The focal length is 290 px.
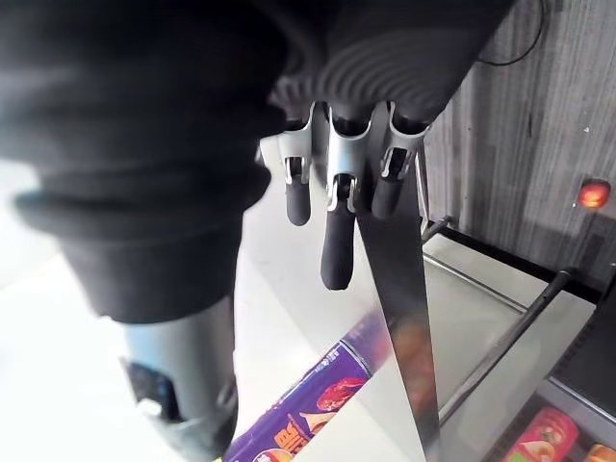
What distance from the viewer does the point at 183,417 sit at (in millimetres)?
74

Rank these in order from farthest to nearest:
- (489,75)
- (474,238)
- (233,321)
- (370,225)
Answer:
1. (474,238)
2. (489,75)
3. (370,225)
4. (233,321)

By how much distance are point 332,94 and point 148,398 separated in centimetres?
8.6

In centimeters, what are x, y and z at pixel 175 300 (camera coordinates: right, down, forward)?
(-2.6, 1.2, 6.2)

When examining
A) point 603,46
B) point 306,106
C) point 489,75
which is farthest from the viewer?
point 489,75

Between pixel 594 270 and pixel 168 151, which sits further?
pixel 594 270

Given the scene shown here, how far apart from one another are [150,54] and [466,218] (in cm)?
121.1

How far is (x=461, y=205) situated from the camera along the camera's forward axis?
1.055 metres

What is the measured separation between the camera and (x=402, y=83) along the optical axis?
7.1 centimetres

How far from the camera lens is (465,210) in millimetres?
1055

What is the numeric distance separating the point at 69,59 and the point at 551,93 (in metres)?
0.900

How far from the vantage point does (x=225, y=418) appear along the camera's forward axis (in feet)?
0.267

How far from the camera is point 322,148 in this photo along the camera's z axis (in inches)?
5.25

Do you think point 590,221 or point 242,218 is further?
point 590,221

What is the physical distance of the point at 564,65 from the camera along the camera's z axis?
599mm

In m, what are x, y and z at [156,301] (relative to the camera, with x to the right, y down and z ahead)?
(-0.030, 0.012, 0.060)

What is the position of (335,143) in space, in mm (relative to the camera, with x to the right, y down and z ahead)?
(13, -37, 111)

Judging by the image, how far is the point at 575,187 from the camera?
2.370 feet

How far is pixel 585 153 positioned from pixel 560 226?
0.739 ft

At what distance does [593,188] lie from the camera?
0.681m

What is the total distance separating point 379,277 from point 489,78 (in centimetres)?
82.8

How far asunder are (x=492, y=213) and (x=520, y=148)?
0.822 ft

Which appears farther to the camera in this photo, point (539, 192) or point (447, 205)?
point (447, 205)
